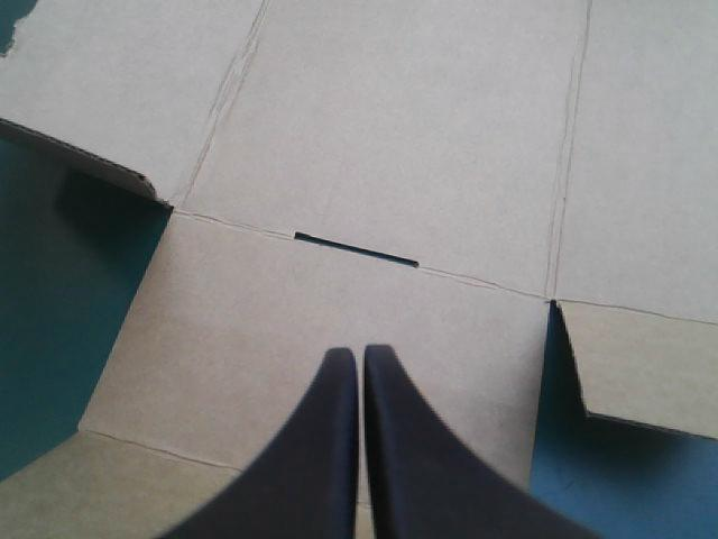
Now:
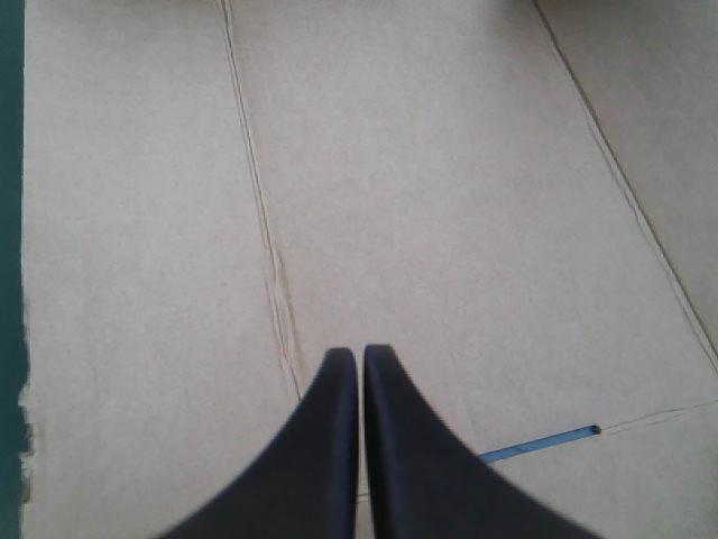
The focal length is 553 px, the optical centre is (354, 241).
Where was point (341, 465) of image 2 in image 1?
on the gripper
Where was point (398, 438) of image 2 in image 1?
on the gripper
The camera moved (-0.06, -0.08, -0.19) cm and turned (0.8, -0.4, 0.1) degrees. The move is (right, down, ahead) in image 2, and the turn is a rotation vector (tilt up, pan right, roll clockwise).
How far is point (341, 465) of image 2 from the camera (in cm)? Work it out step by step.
Same point in image 1: it moves with the camera, so can't triangulate
Depth ~ 7.4 cm
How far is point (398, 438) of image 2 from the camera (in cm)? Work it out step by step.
Same point in image 1: it moves with the camera, so can't triangulate
Depth ~ 8.1 cm
